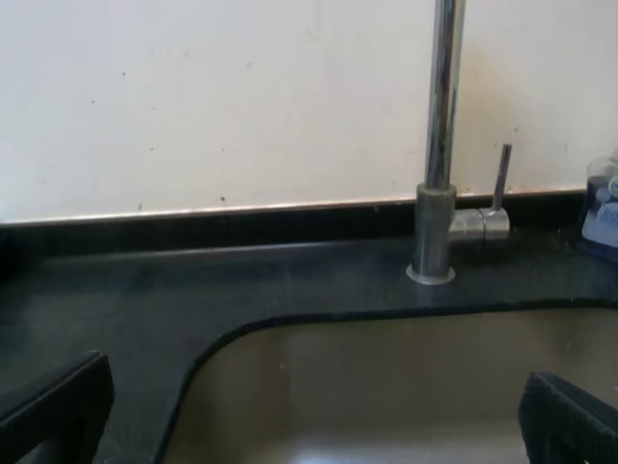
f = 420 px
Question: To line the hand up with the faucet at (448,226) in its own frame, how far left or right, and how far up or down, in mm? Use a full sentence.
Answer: To center the faucet at (448,226) on the tool axis, the gripper moves 120 millimetres to the right and 105 millimetres down.

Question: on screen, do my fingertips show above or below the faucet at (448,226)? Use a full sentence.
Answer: In the picture, the fingertips are below the faucet at (448,226).

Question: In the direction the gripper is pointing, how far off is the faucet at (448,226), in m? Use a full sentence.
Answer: In the pointing direction, the distance still to close between the jaws and the faucet at (448,226) is 0.289 metres.

